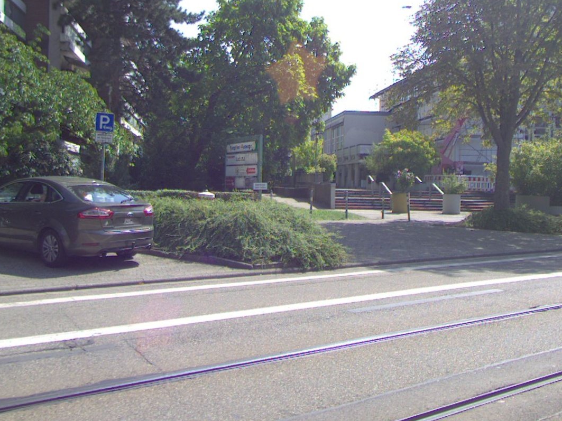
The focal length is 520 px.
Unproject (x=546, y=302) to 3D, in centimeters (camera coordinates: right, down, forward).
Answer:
(351, 117, 721)

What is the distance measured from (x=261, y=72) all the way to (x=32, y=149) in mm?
11753

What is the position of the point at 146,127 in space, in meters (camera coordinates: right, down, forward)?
(-5.67, -3.38, 21.53)

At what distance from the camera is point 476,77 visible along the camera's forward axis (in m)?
18.6

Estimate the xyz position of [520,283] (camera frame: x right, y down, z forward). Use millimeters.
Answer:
(3694, 1081, 8368)

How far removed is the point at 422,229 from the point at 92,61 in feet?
45.2

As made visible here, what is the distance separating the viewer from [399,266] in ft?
32.1

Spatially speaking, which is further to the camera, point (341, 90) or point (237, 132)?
point (341, 90)

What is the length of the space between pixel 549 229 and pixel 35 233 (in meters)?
16.2

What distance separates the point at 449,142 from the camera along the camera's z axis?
1505 inches

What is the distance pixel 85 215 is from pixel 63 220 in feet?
1.24

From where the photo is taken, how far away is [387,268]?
947 cm

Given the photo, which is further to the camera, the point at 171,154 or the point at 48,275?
the point at 171,154

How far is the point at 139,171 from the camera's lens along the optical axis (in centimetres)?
2210

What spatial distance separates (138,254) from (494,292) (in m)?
6.11

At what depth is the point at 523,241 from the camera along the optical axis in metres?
14.8

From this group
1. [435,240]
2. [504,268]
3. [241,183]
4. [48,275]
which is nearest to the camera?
[48,275]

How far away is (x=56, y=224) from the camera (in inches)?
328

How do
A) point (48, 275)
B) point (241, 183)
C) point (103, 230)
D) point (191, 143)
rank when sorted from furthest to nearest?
point (191, 143)
point (241, 183)
point (103, 230)
point (48, 275)

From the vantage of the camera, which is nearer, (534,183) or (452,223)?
(452,223)

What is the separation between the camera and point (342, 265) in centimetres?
995

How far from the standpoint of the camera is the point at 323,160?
122 feet

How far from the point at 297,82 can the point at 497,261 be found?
1549cm
